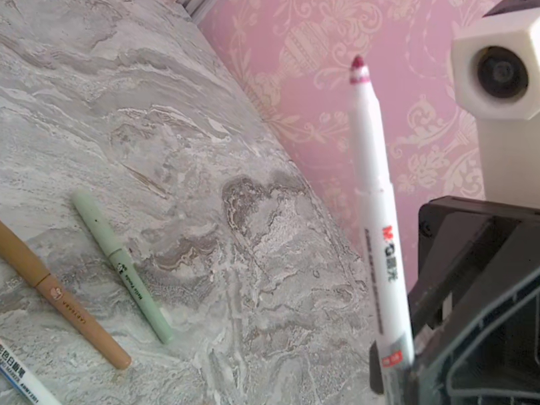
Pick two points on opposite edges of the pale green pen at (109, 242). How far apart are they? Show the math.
Physical size ≈ 13.7 cm
Edge pixels: (77, 190), (171, 339)
Apparent size = √((171 − 77)² + (339 − 190)²) = 176 px
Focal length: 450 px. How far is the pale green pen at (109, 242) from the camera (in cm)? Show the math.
Depth = focal length × physical size ÷ apparent size = 450 × 13.7 ÷ 176 = 35.0 cm
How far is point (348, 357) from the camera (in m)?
0.536
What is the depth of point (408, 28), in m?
0.717
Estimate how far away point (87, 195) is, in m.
0.371
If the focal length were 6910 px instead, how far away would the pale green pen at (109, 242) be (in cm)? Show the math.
Depth = focal length × physical size ÷ apparent size = 6910 × 13.7 ÷ 176 = 537.9 cm
